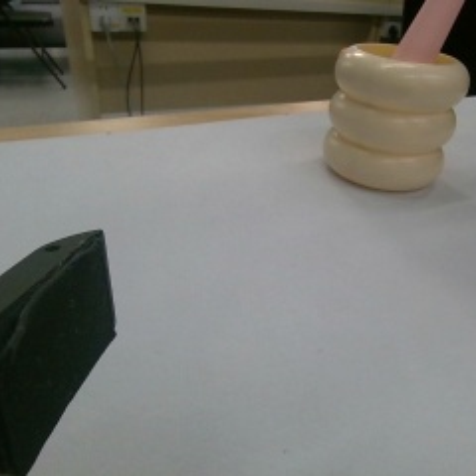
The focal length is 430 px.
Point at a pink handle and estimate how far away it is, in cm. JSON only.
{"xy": [419, 48], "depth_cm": 31.3}
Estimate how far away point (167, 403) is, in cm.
17.3
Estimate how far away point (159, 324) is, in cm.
20.9
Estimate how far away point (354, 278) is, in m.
0.253
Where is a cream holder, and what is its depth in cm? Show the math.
Location: (393, 116)
Edges: (382, 189), (404, 62)
Apparent span = sqrt((404 - 382)^2 + (189 - 62)^2) = 129 px
Physical span ≈ 9.4 cm
Depth = focal length * physical span / apparent span = 430 * 9.4 / 129 = 31.3 cm
